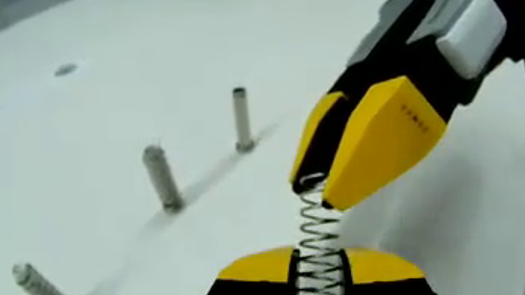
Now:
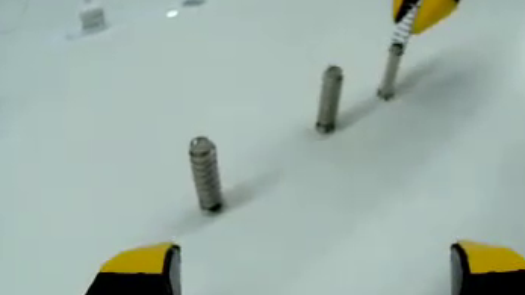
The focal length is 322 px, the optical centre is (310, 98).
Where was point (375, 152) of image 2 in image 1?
[232, 227]
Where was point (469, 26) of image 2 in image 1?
[362, 26]
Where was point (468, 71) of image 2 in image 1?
hidden
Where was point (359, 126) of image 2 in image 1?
[214, 196]
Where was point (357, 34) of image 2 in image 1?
[226, 70]
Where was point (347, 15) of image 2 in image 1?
[218, 49]
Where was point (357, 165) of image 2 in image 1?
[210, 249]
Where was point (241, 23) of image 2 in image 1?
[105, 87]
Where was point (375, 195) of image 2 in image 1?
hidden
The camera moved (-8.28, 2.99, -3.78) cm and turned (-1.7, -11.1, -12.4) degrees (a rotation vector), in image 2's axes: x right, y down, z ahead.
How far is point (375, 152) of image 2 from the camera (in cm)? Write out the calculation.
In image 1: (232, 227)
Lens distortion: too large to triangulate
Depth ≈ 25.2 cm
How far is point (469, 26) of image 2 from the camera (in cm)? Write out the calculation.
In image 1: (362, 26)
Lens distortion: too large to triangulate
Depth ≈ 54.2 cm
